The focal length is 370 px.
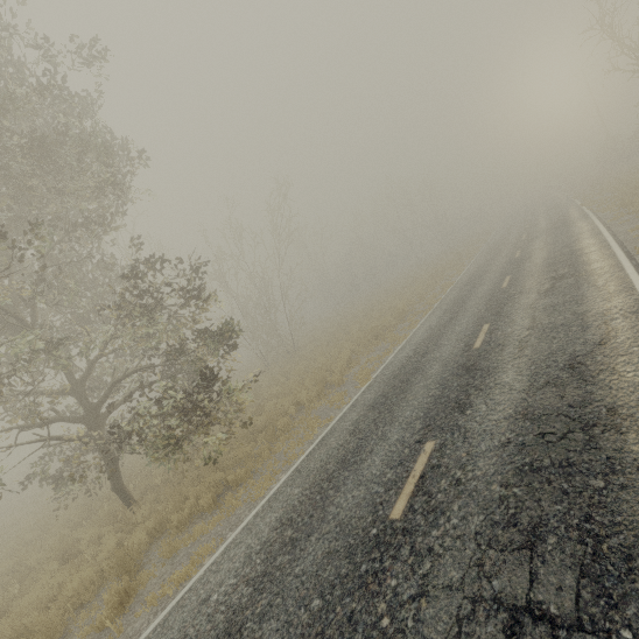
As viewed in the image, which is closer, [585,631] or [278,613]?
[585,631]

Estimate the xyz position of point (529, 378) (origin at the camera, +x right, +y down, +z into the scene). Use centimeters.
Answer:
(395, 110, 697)

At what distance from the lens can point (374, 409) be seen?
9402 mm

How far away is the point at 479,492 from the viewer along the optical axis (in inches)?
193

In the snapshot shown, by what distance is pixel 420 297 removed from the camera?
2270 centimetres

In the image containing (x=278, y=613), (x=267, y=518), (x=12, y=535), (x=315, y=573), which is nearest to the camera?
(x=278, y=613)

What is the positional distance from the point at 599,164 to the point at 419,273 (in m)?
28.8

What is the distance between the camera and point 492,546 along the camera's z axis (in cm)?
407

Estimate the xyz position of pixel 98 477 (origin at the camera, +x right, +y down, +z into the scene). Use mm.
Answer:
(-5448, 3894, 9423)

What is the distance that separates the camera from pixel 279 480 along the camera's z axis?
29.0 ft

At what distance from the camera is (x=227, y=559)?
6563mm

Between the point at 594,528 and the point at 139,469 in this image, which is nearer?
the point at 594,528

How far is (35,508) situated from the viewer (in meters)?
19.7

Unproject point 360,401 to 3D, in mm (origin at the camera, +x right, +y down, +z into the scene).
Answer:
(1183, 2317, 10619)

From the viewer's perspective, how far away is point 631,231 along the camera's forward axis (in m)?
13.6

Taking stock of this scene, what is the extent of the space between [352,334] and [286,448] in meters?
10.5

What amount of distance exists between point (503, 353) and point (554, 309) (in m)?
2.41

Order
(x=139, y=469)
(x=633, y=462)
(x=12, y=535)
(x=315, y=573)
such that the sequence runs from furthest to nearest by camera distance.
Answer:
(x=12, y=535), (x=139, y=469), (x=315, y=573), (x=633, y=462)

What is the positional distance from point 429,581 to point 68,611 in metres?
8.34

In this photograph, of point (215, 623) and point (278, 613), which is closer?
point (278, 613)

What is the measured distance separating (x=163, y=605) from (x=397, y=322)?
49.7 feet

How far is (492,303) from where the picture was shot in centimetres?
1295
